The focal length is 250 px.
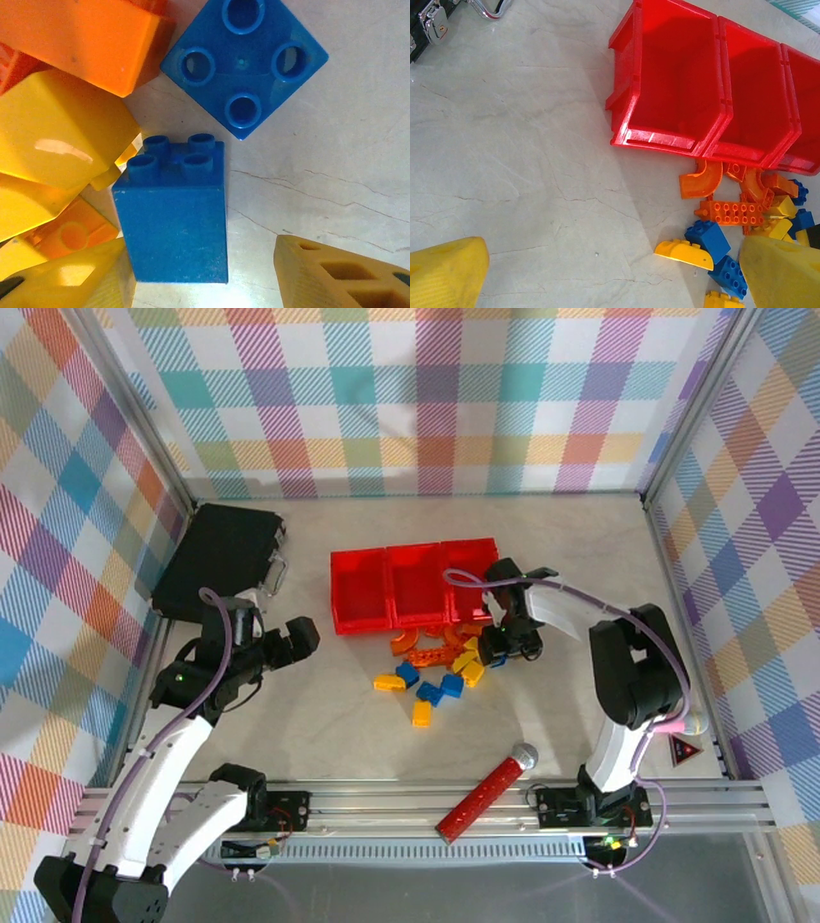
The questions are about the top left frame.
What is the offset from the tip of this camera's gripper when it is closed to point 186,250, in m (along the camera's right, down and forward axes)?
(-0.006, -0.006, -0.016)

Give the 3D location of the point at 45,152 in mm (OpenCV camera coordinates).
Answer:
(-41, -1, 66)

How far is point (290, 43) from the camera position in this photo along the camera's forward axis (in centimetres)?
5.7

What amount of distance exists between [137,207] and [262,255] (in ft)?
0.241

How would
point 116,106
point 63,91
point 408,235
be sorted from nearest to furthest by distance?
point 63,91, point 116,106, point 408,235

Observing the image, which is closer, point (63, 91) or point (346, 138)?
point (63, 91)

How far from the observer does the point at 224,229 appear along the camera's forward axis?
0.238ft

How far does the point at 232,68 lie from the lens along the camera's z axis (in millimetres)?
63

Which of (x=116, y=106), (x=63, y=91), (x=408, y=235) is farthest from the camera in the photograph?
(x=408, y=235)

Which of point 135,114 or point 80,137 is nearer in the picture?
point 80,137

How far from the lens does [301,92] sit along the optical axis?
0.084 metres

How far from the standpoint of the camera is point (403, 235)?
4.18 inches

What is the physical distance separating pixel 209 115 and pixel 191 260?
4.9 centimetres

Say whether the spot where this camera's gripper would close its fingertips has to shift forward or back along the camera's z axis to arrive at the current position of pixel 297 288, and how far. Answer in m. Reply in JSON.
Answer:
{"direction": "back", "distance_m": 0.020}

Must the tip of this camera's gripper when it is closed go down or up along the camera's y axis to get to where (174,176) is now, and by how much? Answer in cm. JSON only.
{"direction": "up", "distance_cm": 2.9}

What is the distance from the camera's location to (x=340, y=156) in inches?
3.67

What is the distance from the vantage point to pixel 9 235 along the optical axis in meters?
0.081

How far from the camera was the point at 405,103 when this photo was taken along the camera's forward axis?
0.083m

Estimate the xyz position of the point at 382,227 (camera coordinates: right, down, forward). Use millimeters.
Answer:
(76, 31, 105)

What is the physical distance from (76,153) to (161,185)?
2.4 cm

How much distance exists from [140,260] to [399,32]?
106 millimetres

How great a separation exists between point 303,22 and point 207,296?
0.433ft

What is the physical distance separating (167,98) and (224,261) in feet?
0.190

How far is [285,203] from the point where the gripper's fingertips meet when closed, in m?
0.038

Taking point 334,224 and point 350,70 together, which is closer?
point 350,70

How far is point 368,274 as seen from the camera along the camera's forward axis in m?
0.064

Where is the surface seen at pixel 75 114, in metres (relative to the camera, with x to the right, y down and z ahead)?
(-0.032, -0.010, 0.064)
